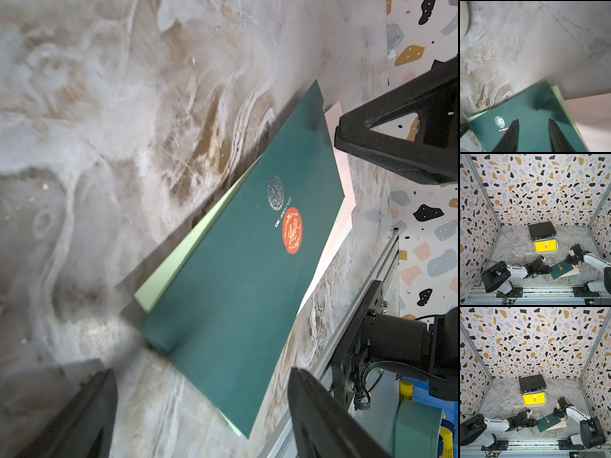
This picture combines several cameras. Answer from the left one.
Is the orange seal at 292,230 nearer to the camera than the spot at 67,125, or the other way round?
the spot at 67,125
Is the spot at 107,382 nearer to the camera than the spot at 178,348, or the other way round?
the spot at 107,382
Is the spot at 457,89 nearer to the camera than the spot at 200,46, or the other way round?
the spot at 200,46
